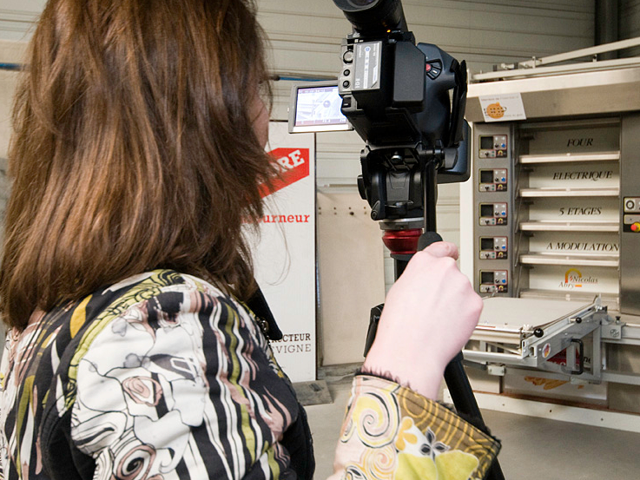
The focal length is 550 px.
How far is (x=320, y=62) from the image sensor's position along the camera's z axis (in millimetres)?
4413

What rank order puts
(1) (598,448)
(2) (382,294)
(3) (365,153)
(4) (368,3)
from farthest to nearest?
(2) (382,294), (1) (598,448), (3) (365,153), (4) (368,3)

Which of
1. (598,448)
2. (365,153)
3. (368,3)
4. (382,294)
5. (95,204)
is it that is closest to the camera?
(95,204)

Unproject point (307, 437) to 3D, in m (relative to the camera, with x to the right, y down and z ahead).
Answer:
(-0.01, 0.26, 0.73)

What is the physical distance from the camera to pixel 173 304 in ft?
1.81

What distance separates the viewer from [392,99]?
0.99 meters

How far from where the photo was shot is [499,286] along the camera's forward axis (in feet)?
11.2

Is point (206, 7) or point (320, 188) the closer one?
point (206, 7)

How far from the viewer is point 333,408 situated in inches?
143

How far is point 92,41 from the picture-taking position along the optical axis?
0.64 metres

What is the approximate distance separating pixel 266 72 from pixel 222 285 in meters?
0.29

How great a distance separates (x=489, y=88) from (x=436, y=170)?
90.4 inches

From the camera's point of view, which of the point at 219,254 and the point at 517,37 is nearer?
the point at 219,254

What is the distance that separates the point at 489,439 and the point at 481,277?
297 cm

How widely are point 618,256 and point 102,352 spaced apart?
3.29 metres

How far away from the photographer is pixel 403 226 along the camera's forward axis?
1053 millimetres

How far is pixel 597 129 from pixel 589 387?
156 centimetres

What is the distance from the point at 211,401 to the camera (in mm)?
533

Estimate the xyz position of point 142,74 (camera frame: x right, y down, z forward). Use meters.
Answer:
(-0.20, -0.19, 0.64)

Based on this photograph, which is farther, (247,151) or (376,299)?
(376,299)

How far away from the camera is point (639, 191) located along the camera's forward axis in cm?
299

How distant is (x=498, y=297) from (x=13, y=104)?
2894mm

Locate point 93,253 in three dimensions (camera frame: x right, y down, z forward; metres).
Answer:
(-0.24, 0.01, 0.60)
